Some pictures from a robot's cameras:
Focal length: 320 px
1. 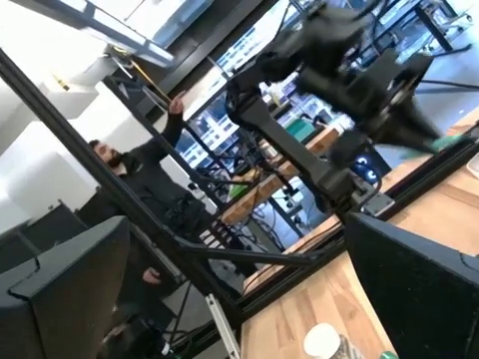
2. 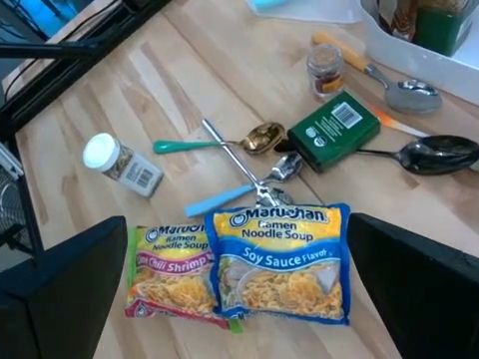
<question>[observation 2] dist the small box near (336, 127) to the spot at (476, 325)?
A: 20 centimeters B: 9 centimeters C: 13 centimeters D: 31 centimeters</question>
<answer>D: 31 centimeters</answer>
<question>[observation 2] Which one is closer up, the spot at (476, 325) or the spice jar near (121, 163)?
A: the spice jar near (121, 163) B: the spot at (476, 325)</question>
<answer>B: the spot at (476, 325)</answer>
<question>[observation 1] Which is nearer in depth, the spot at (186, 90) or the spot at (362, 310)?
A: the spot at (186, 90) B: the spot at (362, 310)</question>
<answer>B: the spot at (362, 310)</answer>
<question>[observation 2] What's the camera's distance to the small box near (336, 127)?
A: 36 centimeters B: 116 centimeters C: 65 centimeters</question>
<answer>A: 36 centimeters</answer>
